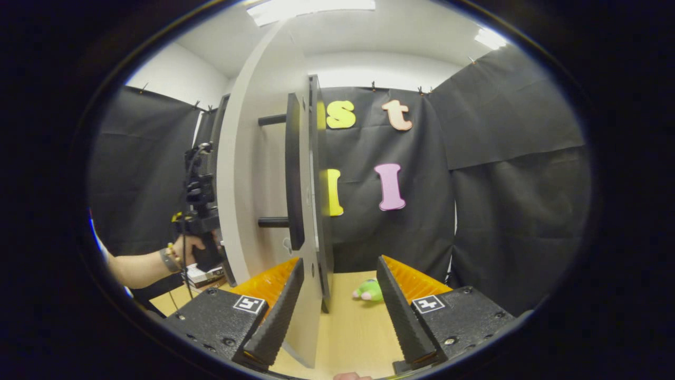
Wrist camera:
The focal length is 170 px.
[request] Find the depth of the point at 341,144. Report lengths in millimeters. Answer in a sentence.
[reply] In this image, the depth of the point at 341,144 is roughly 968 millimeters.
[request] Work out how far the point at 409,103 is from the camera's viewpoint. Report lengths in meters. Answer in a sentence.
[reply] The distance from the camera to the point at 409,103 is 0.924 meters.
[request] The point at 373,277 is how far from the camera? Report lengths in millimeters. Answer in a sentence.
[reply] Relative to the camera, the point at 373,277 sits at a depth of 805 millimeters.
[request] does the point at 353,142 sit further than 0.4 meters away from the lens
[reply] Yes.
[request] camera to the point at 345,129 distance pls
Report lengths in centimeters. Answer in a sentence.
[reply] Looking through the camera, the point at 345,129 is about 96.6 centimeters away.
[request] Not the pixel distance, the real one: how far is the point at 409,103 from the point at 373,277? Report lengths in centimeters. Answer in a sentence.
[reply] The Euclidean distance from the point at 409,103 to the point at 373,277 measures 125.2 centimeters.
